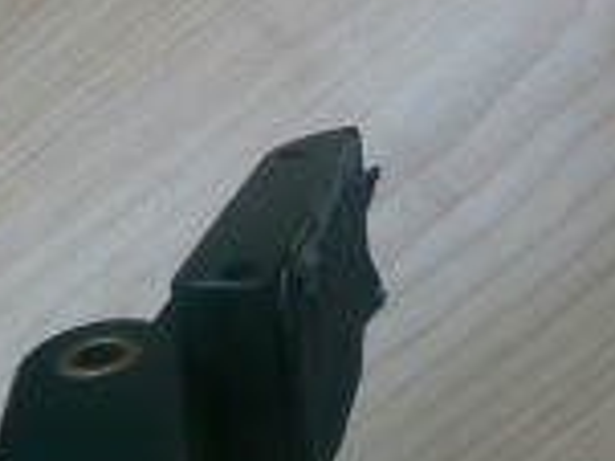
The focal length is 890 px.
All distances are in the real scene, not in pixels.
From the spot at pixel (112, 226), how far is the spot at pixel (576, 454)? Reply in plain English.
Roughly 0.116m.
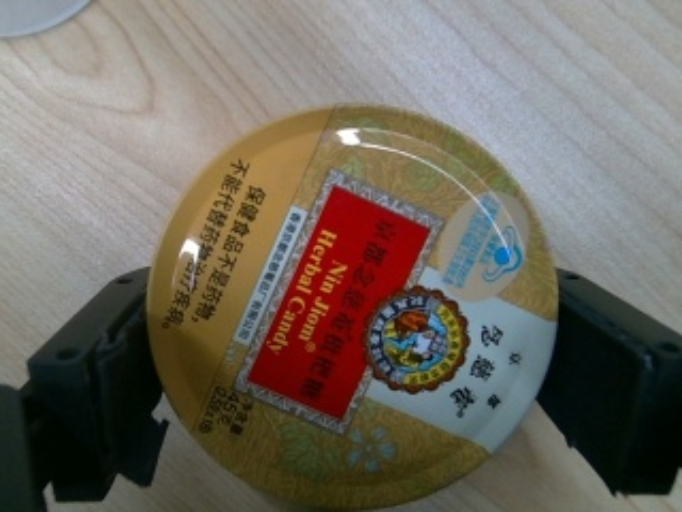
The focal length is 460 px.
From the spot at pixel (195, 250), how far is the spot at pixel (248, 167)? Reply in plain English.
Roughly 0.014m.
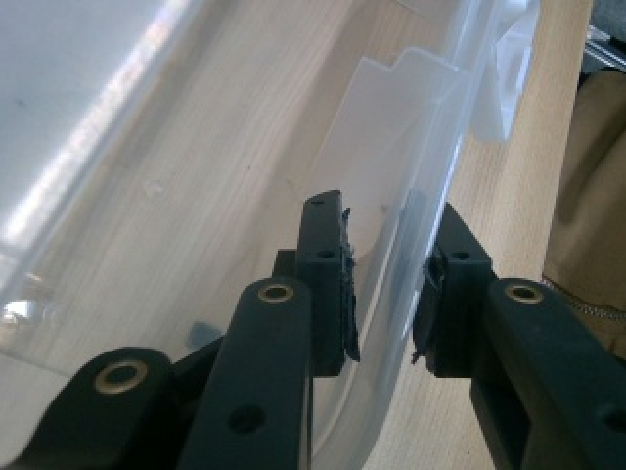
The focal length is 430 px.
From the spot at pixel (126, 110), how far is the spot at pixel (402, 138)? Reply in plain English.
Roughly 0.130m.
